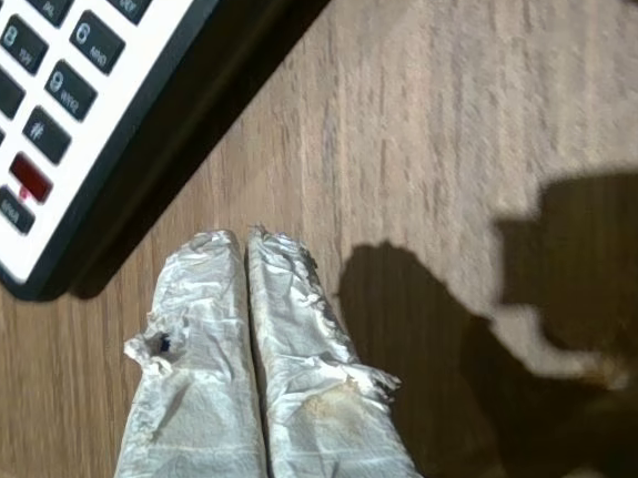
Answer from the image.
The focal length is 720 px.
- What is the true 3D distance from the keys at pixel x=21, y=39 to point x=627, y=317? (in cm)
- 17.8 cm
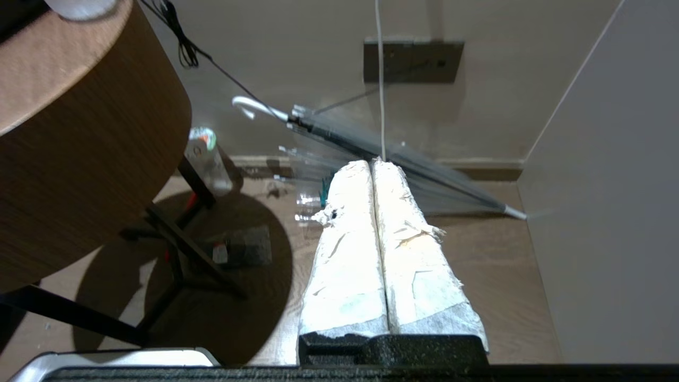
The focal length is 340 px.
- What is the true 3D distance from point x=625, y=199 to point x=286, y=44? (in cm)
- 62.5 cm
